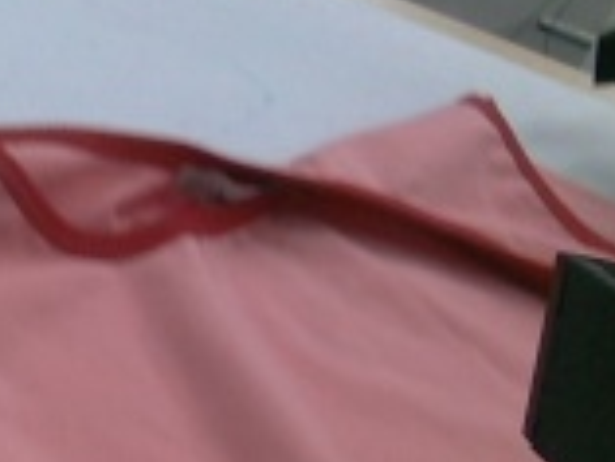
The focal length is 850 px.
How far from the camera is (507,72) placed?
21.25 inches

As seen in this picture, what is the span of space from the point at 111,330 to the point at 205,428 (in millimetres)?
40

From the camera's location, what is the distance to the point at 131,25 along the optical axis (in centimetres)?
41.9

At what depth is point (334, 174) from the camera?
1.059 feet

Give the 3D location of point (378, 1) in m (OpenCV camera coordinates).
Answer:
(0.043, -0.151, 0.595)

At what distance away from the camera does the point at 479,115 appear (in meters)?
0.387

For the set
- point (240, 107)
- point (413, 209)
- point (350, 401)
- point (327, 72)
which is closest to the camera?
point (350, 401)

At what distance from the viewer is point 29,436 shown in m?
0.180

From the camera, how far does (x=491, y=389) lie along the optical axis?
261 mm

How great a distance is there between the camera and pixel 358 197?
0.295 metres

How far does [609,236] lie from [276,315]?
0.168 m

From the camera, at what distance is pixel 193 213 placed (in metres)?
0.273

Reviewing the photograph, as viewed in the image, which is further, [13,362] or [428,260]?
[428,260]

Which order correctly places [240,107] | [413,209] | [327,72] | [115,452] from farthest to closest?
1. [327,72]
2. [240,107]
3. [413,209]
4. [115,452]

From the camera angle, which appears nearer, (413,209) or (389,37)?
(413,209)

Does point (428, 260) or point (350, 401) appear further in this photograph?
point (428, 260)

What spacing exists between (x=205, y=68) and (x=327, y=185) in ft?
0.461

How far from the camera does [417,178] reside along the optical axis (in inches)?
13.45

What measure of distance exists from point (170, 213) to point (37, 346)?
75mm

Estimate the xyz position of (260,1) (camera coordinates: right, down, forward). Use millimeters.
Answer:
(-29, -134, 514)

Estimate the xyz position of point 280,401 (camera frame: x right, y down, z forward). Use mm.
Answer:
(-7, 45, 224)

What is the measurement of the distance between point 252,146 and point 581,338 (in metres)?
0.257

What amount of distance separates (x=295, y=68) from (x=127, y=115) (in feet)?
0.409
